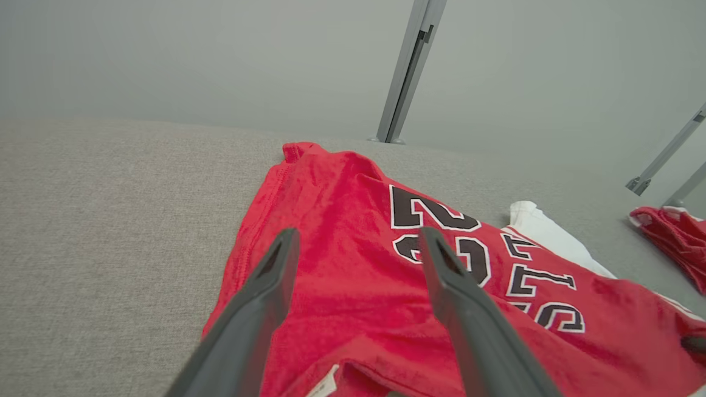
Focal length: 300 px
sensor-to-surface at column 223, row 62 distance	0.571 metres
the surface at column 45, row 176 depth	0.258 metres
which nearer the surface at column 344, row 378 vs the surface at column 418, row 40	The surface at column 344, row 378
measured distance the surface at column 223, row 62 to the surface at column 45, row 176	0.394 metres
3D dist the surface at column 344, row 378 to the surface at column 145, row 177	0.244 metres
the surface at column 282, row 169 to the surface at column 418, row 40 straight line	0.497 metres
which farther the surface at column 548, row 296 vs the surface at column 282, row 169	The surface at column 282, row 169
